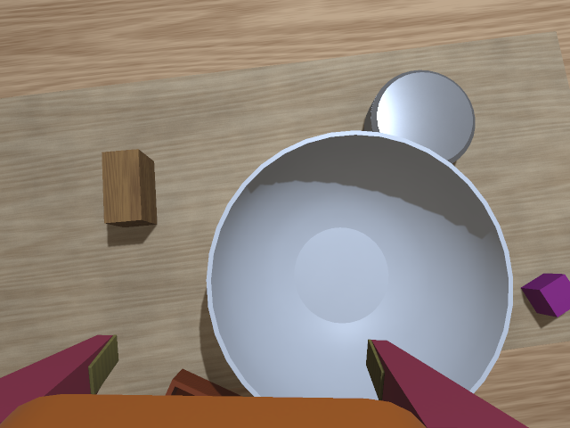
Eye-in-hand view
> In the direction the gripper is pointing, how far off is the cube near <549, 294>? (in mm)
About 164 mm, forward only.
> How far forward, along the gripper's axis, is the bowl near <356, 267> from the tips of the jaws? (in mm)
191 mm from the fingertips.
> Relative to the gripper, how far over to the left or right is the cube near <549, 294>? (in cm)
22.3 cm right, more or less.
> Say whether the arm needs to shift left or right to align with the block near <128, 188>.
Confirmed: left.
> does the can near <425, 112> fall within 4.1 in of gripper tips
no
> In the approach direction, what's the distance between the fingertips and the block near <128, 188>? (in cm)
18.2 cm in the pointing direction.
